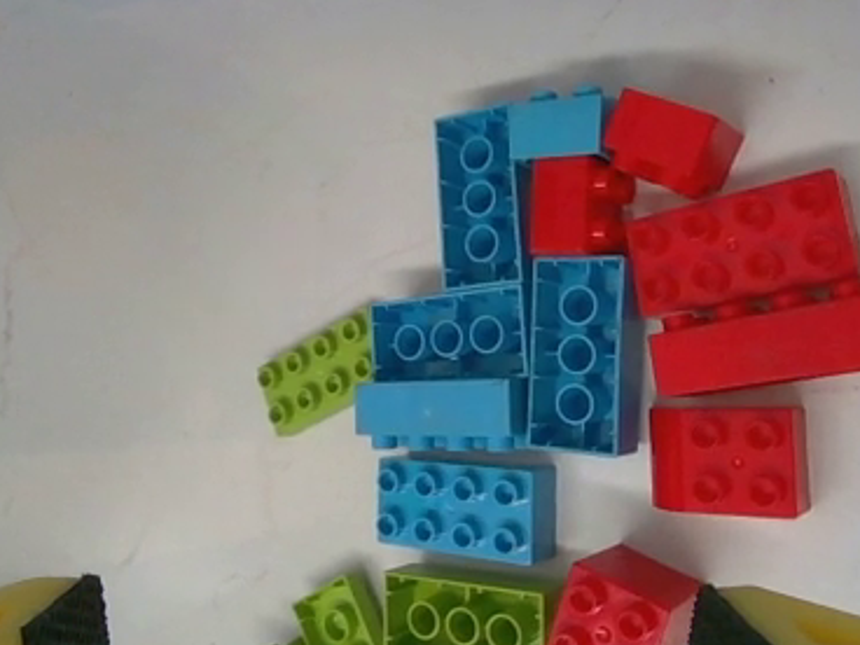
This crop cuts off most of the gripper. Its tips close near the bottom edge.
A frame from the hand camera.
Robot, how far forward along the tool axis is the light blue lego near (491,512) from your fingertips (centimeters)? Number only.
18.0
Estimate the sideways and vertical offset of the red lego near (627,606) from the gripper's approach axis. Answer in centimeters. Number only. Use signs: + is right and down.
6.8, 12.8
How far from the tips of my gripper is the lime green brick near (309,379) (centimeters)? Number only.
28.8
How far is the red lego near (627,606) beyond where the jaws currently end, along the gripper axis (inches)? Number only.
5.1
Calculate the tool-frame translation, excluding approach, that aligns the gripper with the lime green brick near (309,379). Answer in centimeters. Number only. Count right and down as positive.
-3.5, 12.9
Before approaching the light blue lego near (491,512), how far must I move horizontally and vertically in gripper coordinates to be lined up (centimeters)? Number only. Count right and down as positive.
3.3, 13.6
